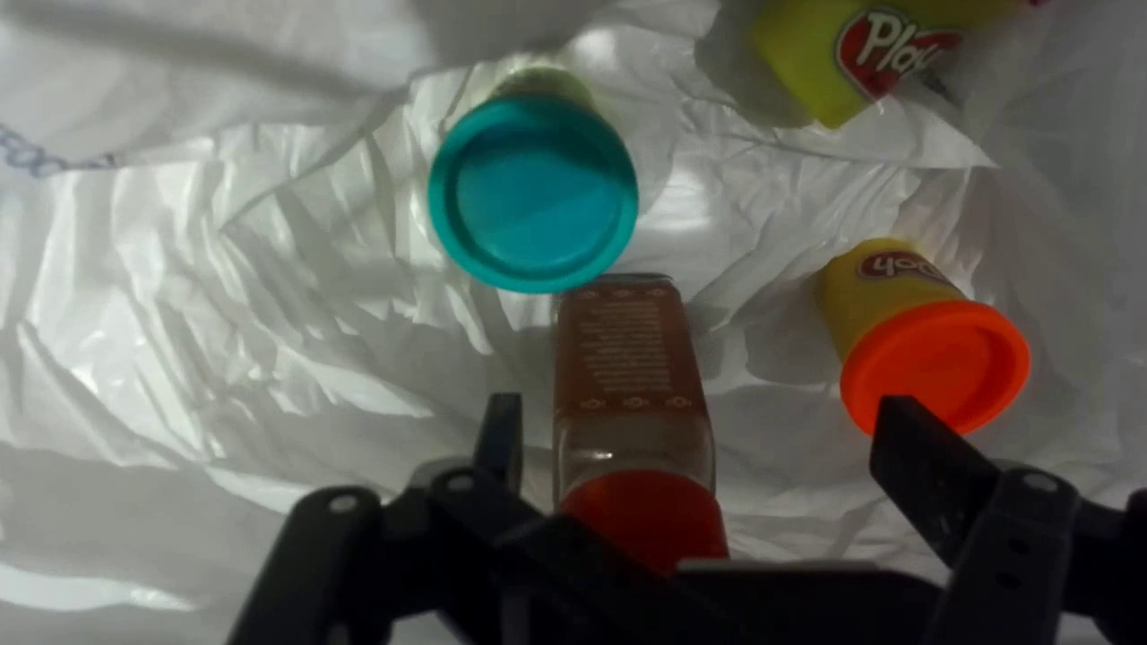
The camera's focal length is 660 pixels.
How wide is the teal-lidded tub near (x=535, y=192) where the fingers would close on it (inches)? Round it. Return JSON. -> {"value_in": 2}
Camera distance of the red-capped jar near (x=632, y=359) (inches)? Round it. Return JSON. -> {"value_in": 7}
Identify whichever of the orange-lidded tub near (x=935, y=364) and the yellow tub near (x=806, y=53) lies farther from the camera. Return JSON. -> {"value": "orange-lidded tub"}
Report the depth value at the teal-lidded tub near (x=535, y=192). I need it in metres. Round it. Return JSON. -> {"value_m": 0.16}
